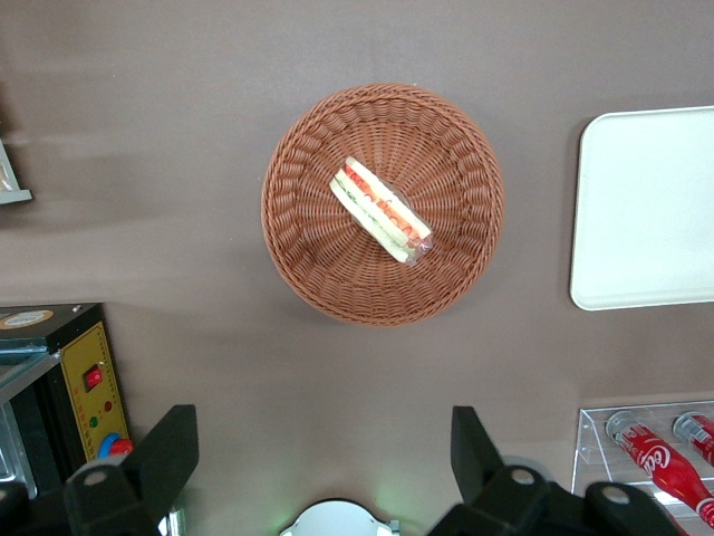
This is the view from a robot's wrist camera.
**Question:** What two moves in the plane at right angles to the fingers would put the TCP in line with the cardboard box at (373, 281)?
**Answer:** I can't answer that: there isn't a cardboard box in the photo.

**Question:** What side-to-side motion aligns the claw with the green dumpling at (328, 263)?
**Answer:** This photo doesn't show any green dumpling.

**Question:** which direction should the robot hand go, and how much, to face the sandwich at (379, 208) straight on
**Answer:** Right 1.4 inches / up 2.8 inches

